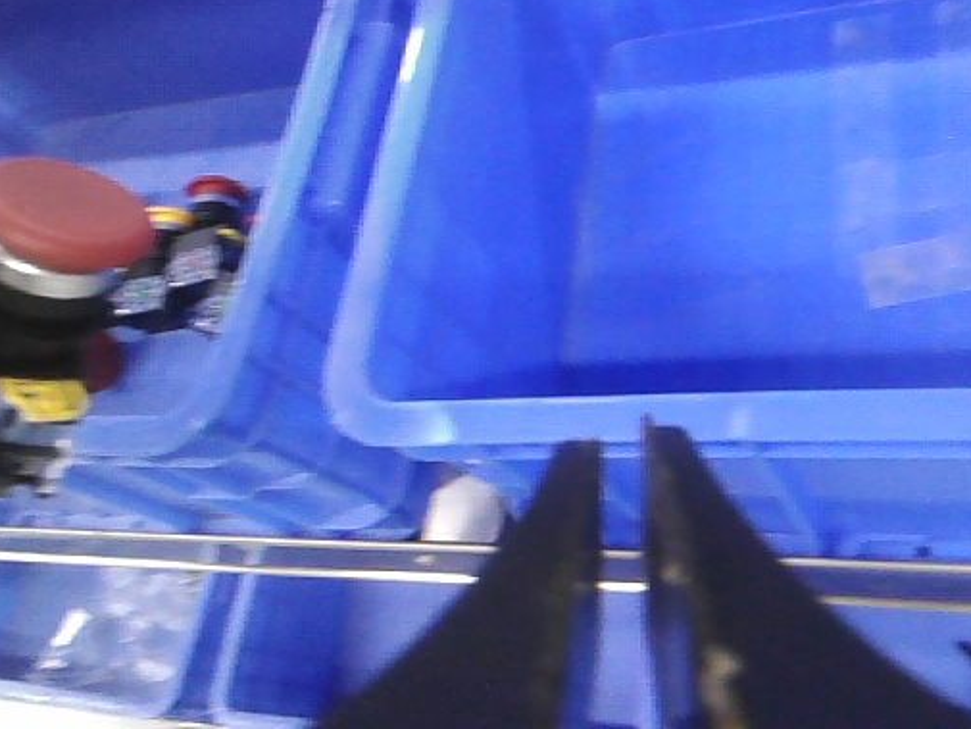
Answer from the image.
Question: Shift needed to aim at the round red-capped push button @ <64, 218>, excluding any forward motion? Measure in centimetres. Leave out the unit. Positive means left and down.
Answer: (12.1, -0.4)

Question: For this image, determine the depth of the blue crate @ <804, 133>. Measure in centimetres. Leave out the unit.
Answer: 51.4

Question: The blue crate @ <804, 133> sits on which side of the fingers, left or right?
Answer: right

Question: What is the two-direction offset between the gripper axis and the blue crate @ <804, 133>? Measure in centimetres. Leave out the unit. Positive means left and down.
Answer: (-10.3, 5.3)

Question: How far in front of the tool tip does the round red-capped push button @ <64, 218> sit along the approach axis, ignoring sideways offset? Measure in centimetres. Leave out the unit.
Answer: 9.8

